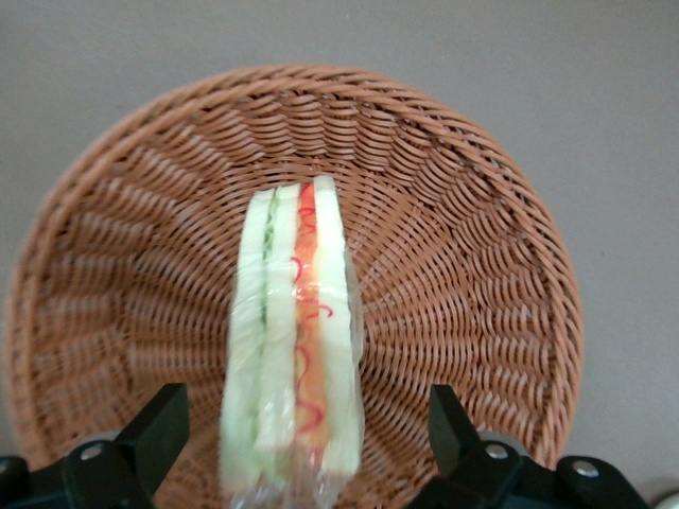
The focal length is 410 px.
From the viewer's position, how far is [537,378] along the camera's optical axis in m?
0.225

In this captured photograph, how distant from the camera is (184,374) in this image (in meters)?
0.246

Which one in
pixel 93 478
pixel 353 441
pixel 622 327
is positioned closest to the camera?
pixel 93 478

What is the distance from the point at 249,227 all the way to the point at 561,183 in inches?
8.14

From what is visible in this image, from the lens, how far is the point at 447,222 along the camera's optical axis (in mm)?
249

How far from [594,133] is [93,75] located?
316 millimetres

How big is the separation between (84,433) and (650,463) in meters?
0.360

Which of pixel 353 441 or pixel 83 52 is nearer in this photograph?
pixel 353 441

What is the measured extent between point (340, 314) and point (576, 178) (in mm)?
203

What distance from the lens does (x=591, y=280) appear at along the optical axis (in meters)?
0.273

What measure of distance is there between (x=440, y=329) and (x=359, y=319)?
87mm

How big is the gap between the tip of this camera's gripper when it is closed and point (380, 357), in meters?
0.095

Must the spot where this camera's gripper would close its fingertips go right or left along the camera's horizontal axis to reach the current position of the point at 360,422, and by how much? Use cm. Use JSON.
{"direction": "right", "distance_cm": 1.9}

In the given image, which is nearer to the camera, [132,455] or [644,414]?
[132,455]

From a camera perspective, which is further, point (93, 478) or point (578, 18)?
point (578, 18)

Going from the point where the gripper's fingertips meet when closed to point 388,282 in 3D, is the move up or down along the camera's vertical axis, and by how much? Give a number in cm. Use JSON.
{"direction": "up", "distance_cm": 3.9}

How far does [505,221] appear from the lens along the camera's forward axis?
0.718ft

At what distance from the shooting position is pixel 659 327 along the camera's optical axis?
27.8 centimetres

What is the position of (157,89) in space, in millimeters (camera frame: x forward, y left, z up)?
(249, 112, 104)

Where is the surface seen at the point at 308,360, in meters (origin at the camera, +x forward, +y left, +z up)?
(0.150, 0.012, -0.037)

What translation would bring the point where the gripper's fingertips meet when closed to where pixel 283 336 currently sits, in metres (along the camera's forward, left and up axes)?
(-0.010, 0.010, 0.024)

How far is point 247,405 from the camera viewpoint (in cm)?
14.6

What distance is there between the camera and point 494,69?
0.261 meters

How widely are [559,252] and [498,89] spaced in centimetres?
11.8

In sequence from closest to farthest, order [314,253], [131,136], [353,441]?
[353,441], [314,253], [131,136]

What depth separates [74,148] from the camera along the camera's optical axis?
0.248 metres

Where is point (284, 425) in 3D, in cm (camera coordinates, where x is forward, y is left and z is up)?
(14.2, 2.0, -5.7)
